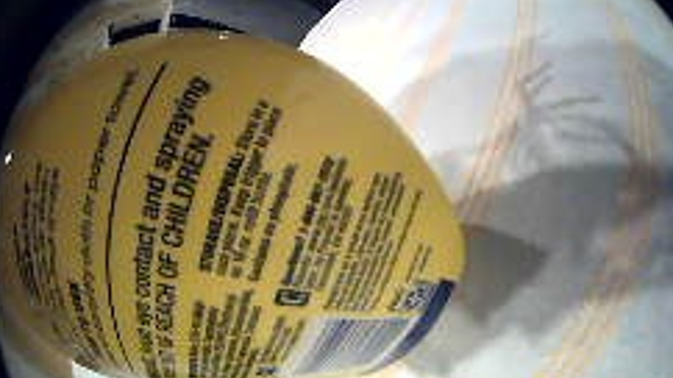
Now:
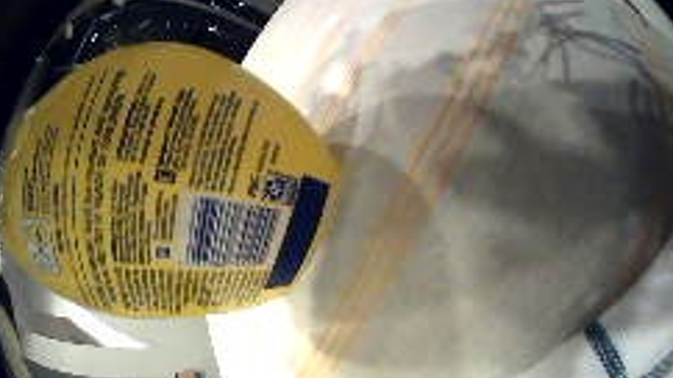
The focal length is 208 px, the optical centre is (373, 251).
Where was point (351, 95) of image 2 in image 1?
[485, 170]
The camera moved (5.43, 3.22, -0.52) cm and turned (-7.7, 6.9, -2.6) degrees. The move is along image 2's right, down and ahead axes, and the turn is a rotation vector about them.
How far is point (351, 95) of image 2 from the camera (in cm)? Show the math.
In image 1: (485, 170)
Lens distortion: too large to triangulate
Depth by eye ≈ 9.0 cm
